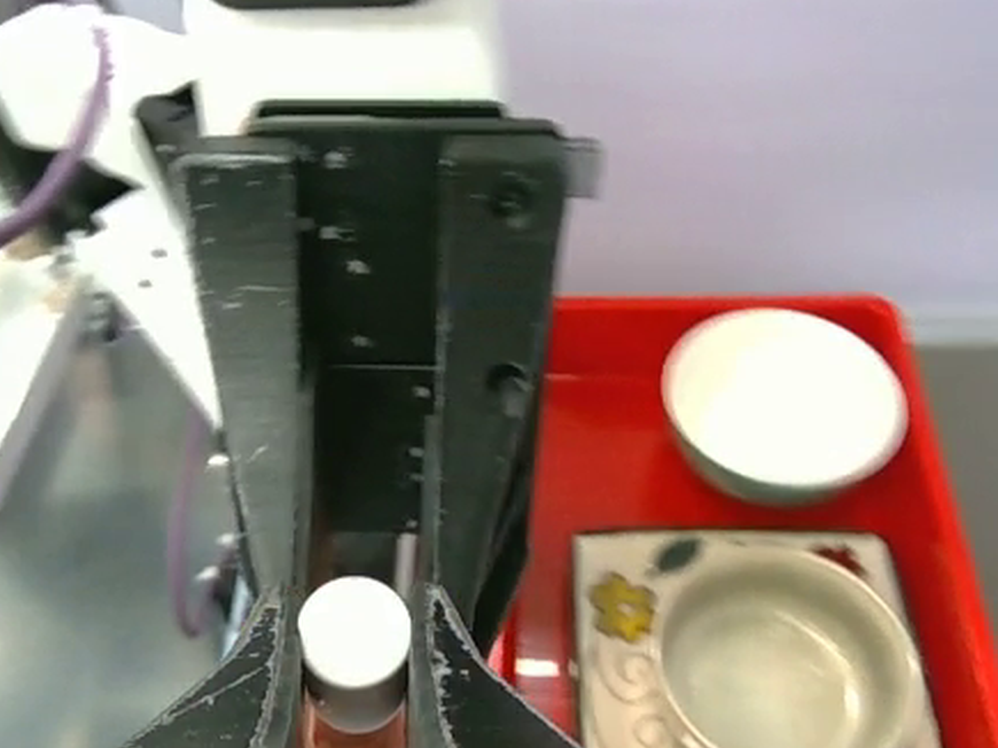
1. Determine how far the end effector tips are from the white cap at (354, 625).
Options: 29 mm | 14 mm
29 mm
